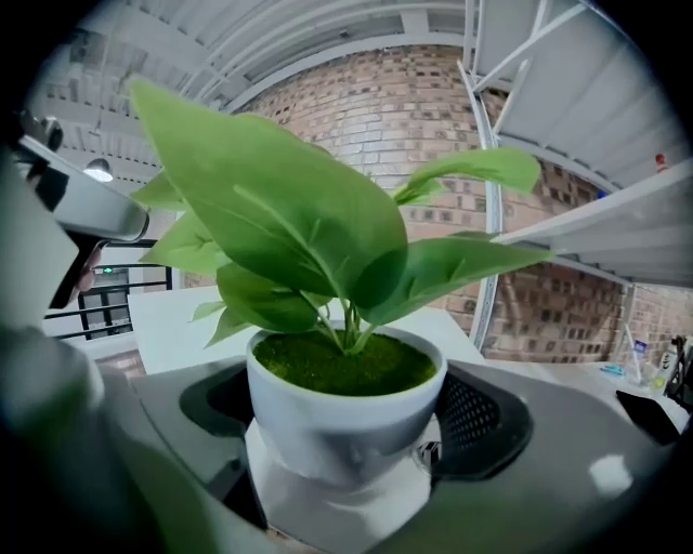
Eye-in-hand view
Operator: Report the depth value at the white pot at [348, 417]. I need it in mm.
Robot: 51 mm from the camera.
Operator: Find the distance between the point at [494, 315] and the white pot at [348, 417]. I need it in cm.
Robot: I get 65.1 cm.
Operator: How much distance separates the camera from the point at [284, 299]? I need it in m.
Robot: It's roughly 0.089 m from the lens.
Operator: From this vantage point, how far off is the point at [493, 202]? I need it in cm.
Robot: Looks like 39.3 cm.
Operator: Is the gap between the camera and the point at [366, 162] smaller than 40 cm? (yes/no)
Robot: no
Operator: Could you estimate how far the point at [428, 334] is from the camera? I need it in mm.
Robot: Depth: 328 mm.
